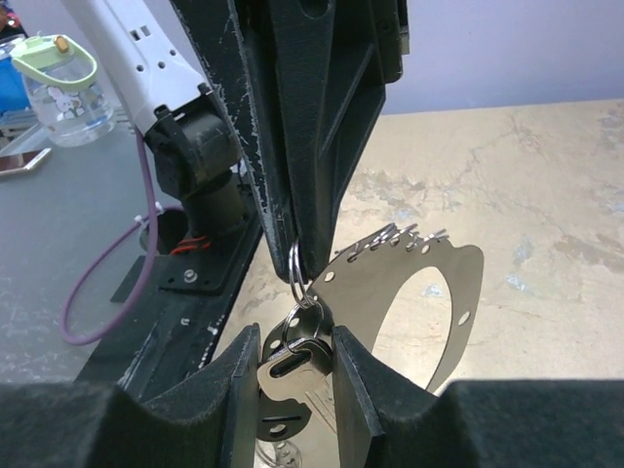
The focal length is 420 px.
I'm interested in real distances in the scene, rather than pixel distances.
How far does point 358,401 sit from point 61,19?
3.070 ft

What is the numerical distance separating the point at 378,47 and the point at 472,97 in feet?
1.693

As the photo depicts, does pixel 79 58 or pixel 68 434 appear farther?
pixel 79 58

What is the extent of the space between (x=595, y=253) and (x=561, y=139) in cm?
19.2

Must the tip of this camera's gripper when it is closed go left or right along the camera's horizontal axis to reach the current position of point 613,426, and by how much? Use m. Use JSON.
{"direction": "right", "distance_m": 0.028}

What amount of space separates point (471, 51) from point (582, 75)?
0.478 ft

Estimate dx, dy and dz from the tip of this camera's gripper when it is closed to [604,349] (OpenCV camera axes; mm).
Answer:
(215, 55, 156)

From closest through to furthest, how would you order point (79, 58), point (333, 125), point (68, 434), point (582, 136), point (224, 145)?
1. point (68, 434)
2. point (333, 125)
3. point (224, 145)
4. point (582, 136)
5. point (79, 58)

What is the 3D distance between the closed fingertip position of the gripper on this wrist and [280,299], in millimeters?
247

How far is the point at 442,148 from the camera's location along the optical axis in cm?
53.4

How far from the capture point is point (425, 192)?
0.474 metres

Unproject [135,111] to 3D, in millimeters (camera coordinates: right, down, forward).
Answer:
(-153, -106, 363)

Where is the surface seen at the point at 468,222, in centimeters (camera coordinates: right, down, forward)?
(15.6, -1.1, 42.5)

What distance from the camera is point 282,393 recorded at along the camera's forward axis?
13.5 centimetres

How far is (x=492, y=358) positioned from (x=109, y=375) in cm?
30.9

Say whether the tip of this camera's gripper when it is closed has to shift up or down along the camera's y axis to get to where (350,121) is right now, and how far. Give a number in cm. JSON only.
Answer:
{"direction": "up", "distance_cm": 6.9}

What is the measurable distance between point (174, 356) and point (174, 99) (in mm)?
222

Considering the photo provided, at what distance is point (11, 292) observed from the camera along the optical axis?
17.93 inches

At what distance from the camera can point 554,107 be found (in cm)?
55.8

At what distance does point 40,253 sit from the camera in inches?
19.65

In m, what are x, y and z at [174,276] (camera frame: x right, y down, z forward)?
(-0.141, 0.043, 0.427)

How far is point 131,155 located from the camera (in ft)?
2.146

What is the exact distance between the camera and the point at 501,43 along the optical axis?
1.811ft

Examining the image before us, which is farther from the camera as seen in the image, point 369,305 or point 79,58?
point 79,58

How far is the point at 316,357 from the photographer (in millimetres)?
133

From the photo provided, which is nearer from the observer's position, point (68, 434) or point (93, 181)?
point (68, 434)

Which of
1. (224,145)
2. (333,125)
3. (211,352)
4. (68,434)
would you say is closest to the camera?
(68,434)
